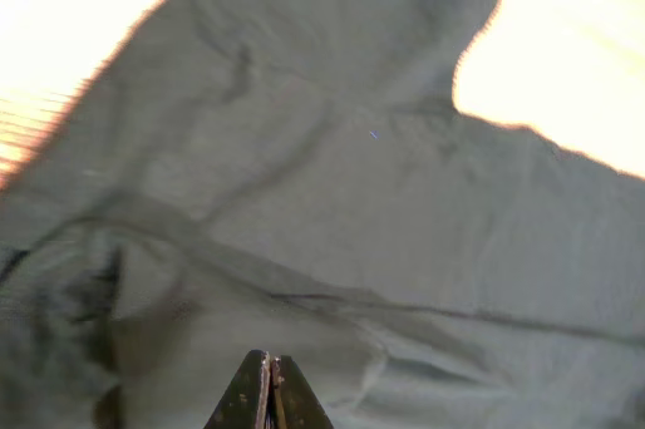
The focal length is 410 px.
**What is the fingertip distance to the black garment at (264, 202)?
(A) 16.1 centimetres
(B) 7.9 centimetres
(C) 33.0 centimetres**
A

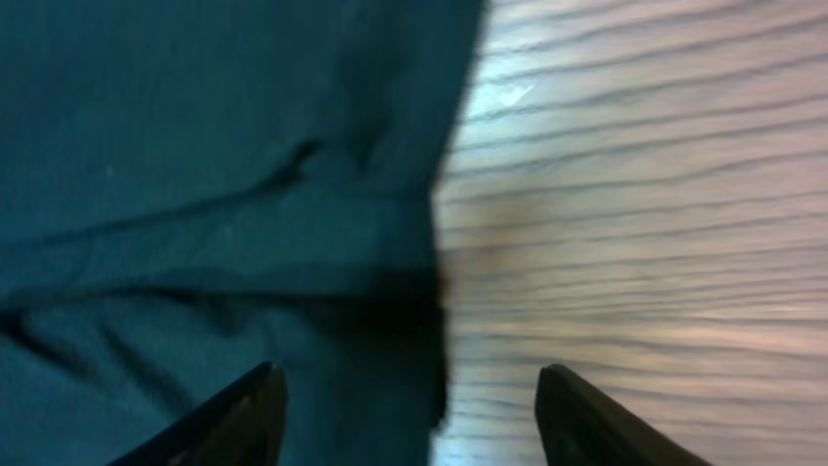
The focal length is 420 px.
**What is the fingertip distance to the gathered black fabric at (225, 127)?
(A) 12.0 centimetres
(B) 2.5 centimetres
(C) 7.1 centimetres
(D) 4.2 centimetres**
A

